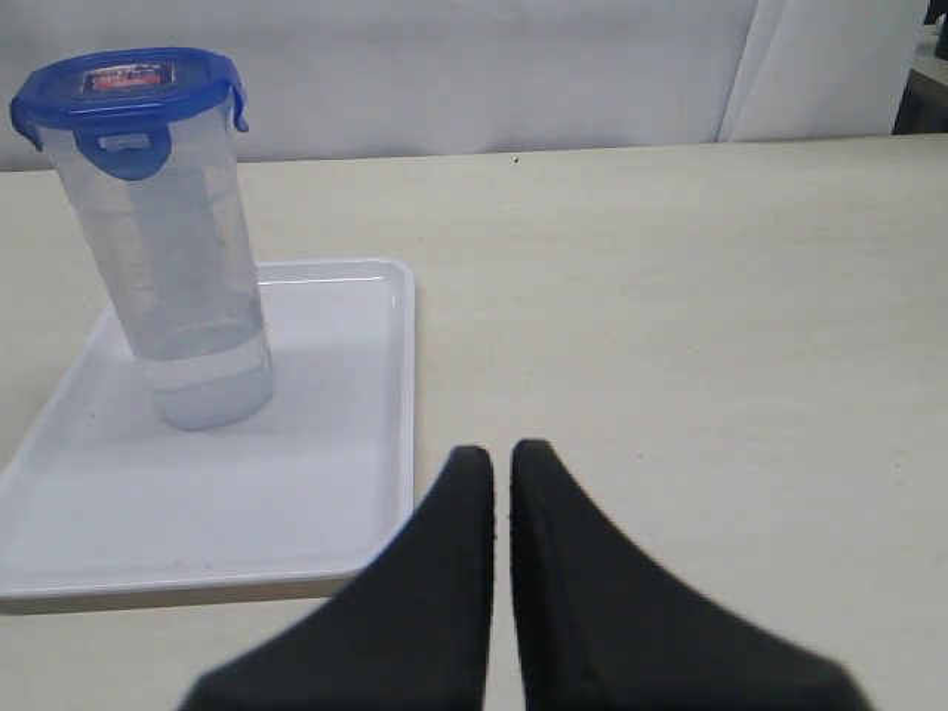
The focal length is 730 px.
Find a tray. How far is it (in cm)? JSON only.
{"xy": [123, 504], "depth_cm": 34.8}
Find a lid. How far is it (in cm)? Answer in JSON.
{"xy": [126, 89], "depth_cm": 29.3}
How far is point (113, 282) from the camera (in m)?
0.333
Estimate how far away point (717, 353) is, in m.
0.440
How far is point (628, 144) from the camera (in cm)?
70.8
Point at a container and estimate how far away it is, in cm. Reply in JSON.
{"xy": [134, 122], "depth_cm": 28.0}
